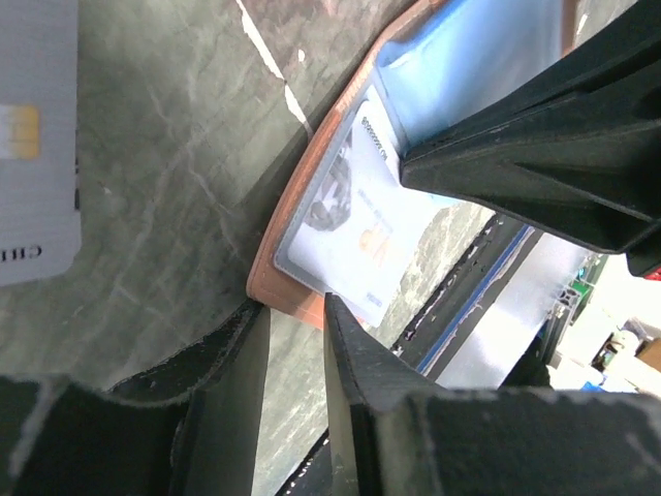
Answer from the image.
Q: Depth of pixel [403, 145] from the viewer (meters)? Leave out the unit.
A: 0.164
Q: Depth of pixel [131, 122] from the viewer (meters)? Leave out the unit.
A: 0.091
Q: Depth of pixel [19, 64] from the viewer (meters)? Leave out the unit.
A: 0.063
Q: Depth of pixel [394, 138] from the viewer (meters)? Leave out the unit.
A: 0.157
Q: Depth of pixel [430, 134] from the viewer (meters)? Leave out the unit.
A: 0.165
